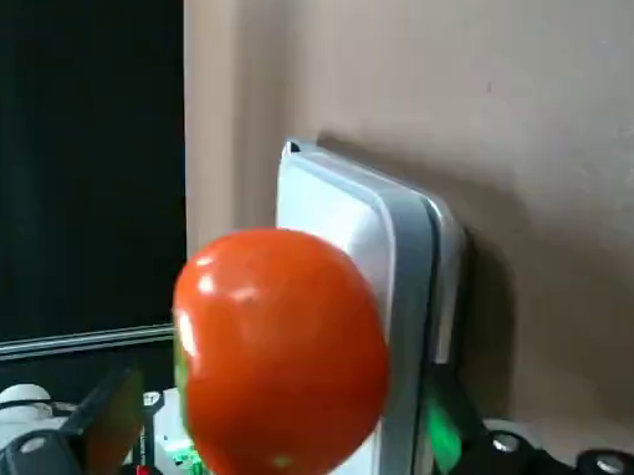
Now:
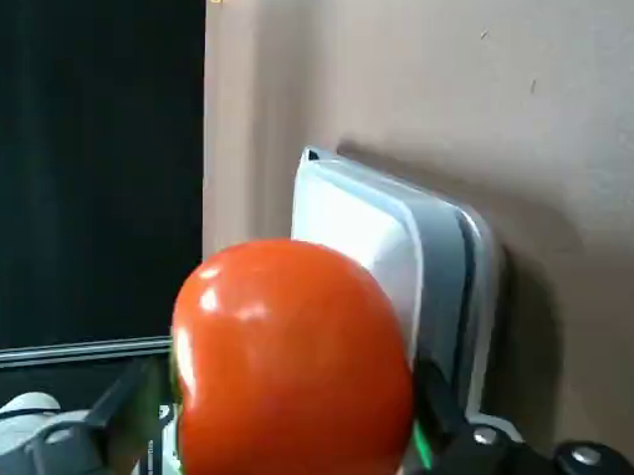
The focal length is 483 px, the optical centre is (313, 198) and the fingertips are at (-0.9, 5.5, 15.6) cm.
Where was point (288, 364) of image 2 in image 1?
[278, 340]
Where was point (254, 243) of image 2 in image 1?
[243, 232]
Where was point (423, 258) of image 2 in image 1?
[395, 242]
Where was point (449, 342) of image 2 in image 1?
[419, 318]
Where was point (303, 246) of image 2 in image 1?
[288, 234]
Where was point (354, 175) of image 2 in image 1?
[333, 167]
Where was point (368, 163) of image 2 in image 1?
[344, 155]
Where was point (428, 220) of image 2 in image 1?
[399, 208]
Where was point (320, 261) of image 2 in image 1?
[303, 247]
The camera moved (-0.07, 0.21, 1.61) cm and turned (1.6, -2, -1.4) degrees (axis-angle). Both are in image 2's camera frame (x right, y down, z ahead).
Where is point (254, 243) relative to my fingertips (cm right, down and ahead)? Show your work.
Same point in image 1: (243, 232)
Lens distortion: small
With the camera's turn undone = (243, 232) rotated by (-1.6, 2, 1.4) degrees = (259, 244)
Parallax in x = 259 - 254 = 5 px, too small to triangulate
Estimated depth ~ 14.8 cm
Right of the camera = (x - centre x) * depth / focal length = (254 - 313) * 14.8 / 483 = -1.8 cm
Down from the camera = (y - centre y) * depth / focal length = (243 - 198) * 14.8 / 483 = 1.4 cm
Offset = (right, down, depth) - fingertips = (-1.8, 1.4, 14.8) - (-0.9, 5.5, 15.6) = (-0.9, -4.1, -0.8) cm
Between the fingers? no
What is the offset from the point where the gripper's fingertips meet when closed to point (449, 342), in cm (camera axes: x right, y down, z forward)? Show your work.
Same point in image 1: (419, 318)
Lens distortion: small
With the camera's turn undone = (419, 318) rotated by (-1.6, 2, 1.4) degrees = (434, 336)
Parallax in x = 434 - 449 = -15 px
Pixels from centre = 434 - 313 = 121 px
Depth = (focal length * move right - pixels from centre * move ahead) / parallax = (483 * (-0.07) - 121 * 1.61) / (-15) = (-33.81 - 194.81) / (-15) = -228.62 / (-15) = 15.2 cm
Right of the camera = (x - centre x) * depth / focal length = (449 - 313) * 15.2 / 483 = 4.3 cm
Down from the camera = (y - centre y) * depth / focal length = (342 - 198) * 15.2 / 483 = 4.5 cm
Offset = (right, down, depth) - fingertips = (4.3, 4.5, 15.2) - (-0.9, 5.5, 15.6) = (5.2, -1.0, -0.4) cm
Between the fingers? no
